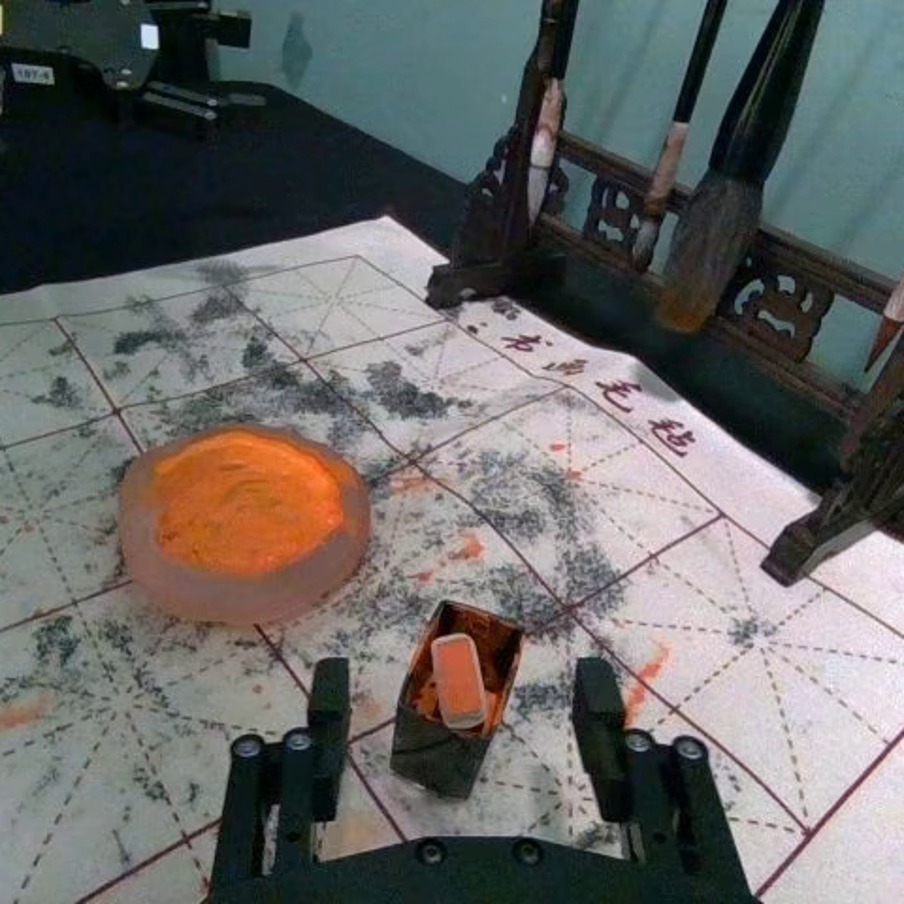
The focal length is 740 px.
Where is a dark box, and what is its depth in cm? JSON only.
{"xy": [439, 758], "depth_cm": 19.9}
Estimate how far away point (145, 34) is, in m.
0.370
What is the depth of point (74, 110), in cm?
37.3
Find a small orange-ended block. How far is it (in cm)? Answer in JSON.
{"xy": [456, 658], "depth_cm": 17.3}
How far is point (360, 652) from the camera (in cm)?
25.2
